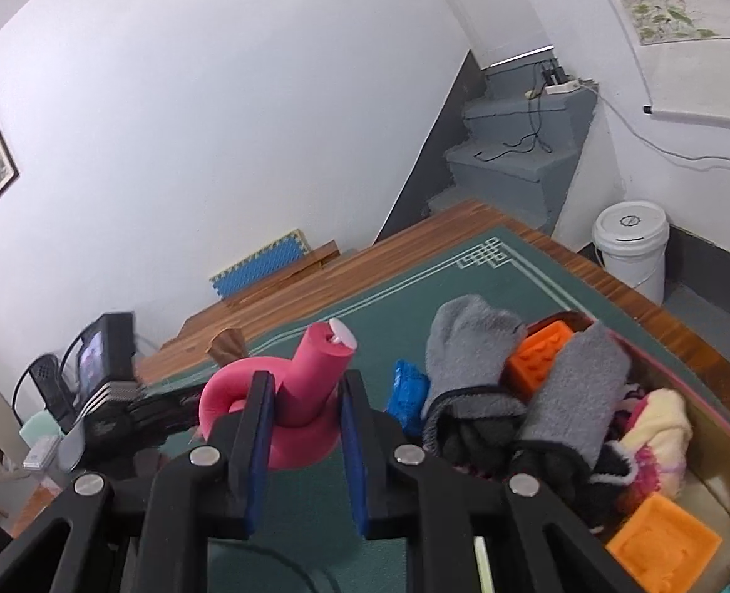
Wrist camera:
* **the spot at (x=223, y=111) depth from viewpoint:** 1.74 m.
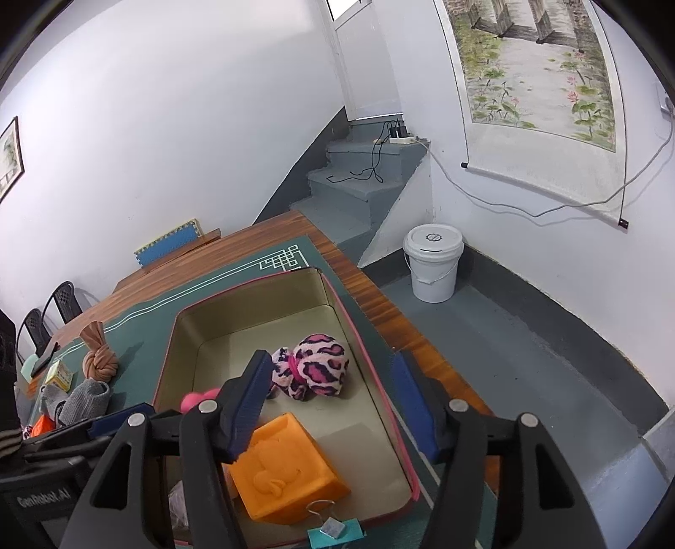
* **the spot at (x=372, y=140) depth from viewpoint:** 1.60 m.
